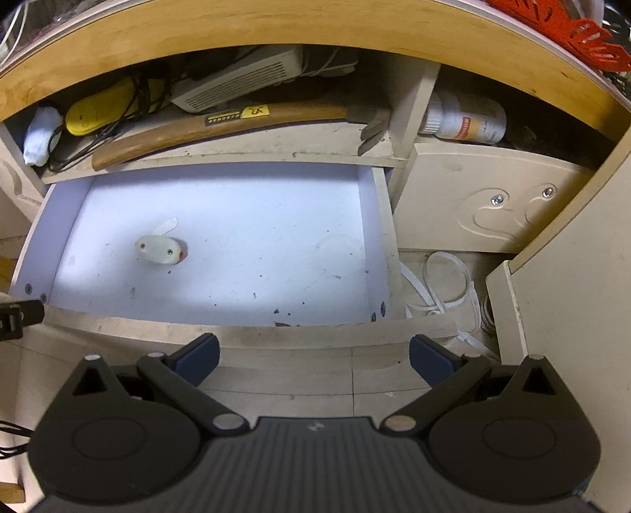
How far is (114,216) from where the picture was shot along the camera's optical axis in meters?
0.327

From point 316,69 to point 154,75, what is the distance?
0.195 m

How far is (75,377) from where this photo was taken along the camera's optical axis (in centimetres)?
6.0

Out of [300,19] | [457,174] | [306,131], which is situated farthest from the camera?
[306,131]

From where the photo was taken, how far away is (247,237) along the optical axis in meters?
0.322

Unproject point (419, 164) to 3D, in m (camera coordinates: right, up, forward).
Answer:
(0.094, 0.090, 0.240)

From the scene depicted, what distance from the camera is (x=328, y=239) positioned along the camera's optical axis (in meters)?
0.326

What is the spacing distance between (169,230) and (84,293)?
0.449 feet

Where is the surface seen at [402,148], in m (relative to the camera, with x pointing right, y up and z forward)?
(0.086, 0.114, 0.260)

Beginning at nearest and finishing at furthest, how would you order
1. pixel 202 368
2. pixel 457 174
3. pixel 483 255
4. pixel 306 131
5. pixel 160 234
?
pixel 202 368 → pixel 457 174 → pixel 306 131 → pixel 160 234 → pixel 483 255

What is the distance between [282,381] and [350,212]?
222 mm

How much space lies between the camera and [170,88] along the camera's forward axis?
0.269 metres

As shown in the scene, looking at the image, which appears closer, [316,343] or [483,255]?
[316,343]

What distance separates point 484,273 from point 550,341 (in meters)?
0.206

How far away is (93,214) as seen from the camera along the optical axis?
1.074 ft

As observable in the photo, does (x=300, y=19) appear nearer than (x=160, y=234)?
Yes

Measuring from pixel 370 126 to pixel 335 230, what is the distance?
12.3cm

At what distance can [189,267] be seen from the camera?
30.2 centimetres

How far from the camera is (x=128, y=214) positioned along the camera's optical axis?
0.329 metres

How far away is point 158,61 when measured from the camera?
257 mm

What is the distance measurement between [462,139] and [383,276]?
18.5 centimetres

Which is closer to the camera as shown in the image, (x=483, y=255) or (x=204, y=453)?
(x=204, y=453)

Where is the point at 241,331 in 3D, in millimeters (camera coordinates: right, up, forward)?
(-47, -43, 189)
